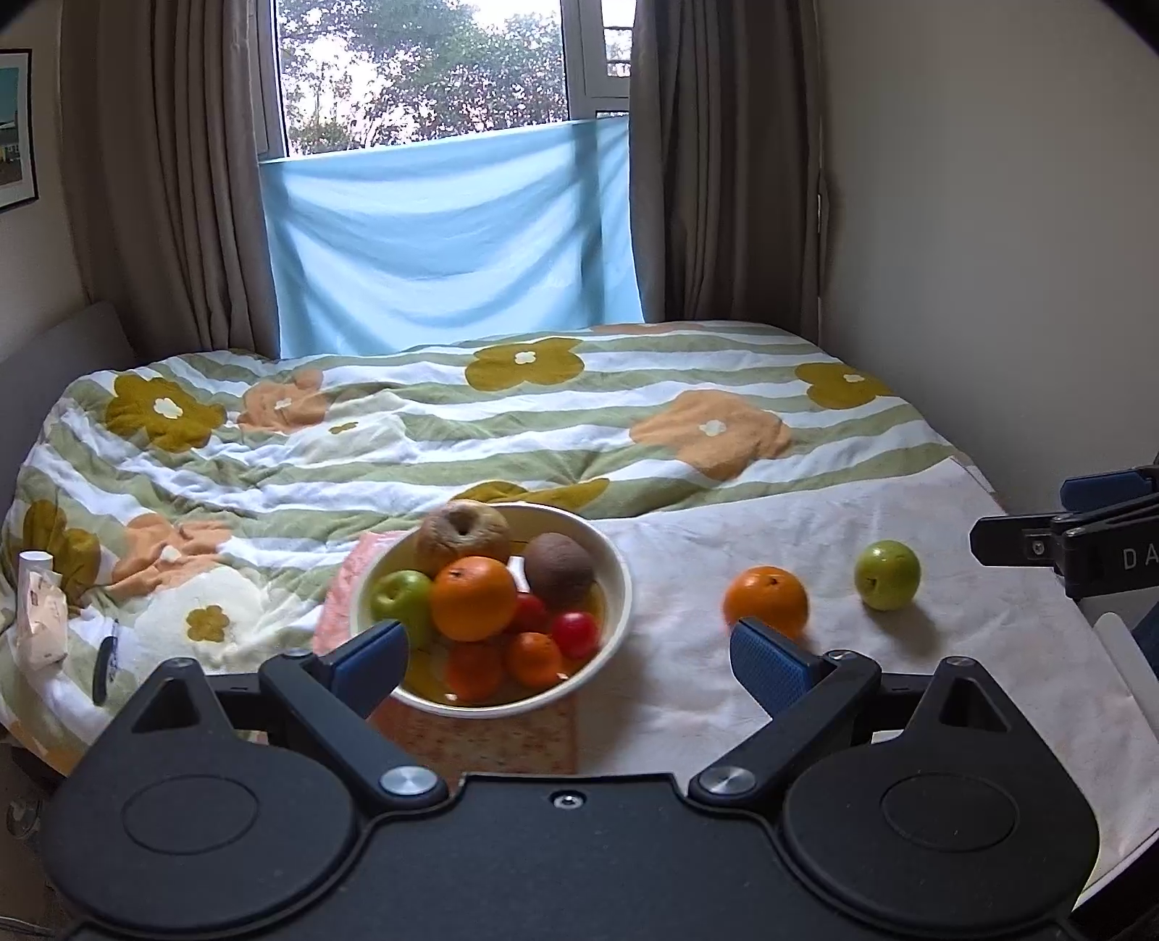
Input: What's the depth of the floral quilt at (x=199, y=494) in this frame? (in mm)
Output: 870 millimeters
Input: check: width of the small glossy red tomato at (x=573, y=628) < 60 millimeters? Reply YES or NO.
Output: YES
Input: What's the distance from my viewpoint to the wrinkled brownish apple? (in mm)
Output: 383 millimeters
Input: Estimate the distance that separates the floral quilt at (x=199, y=494) and the bowl at (x=529, y=520). (in mm)
Output: 808 millimeters
Input: Which one is closer to the lens, the small glossy red tomato at (x=573, y=628) or the bowl, in this image?
Output: The small glossy red tomato
